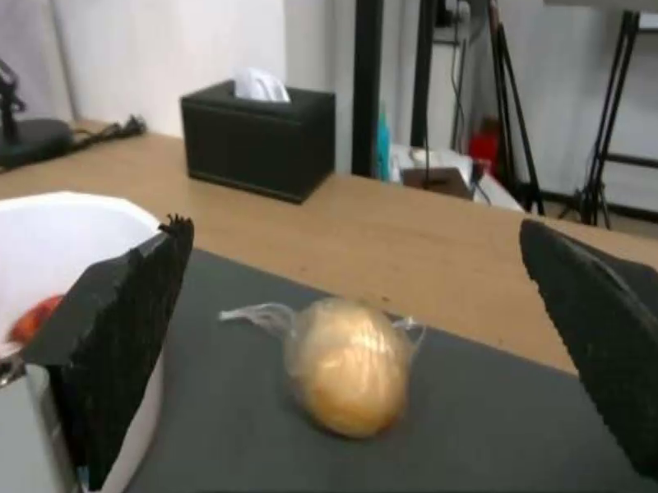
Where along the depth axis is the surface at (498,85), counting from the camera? 232.6 centimeters
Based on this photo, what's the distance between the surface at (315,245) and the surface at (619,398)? 39.4 centimeters
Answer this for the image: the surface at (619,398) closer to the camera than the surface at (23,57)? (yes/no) yes
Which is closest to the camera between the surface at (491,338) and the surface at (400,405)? the surface at (400,405)
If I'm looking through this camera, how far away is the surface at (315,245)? 47.2 centimeters
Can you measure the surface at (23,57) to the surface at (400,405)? 93.1 centimeters
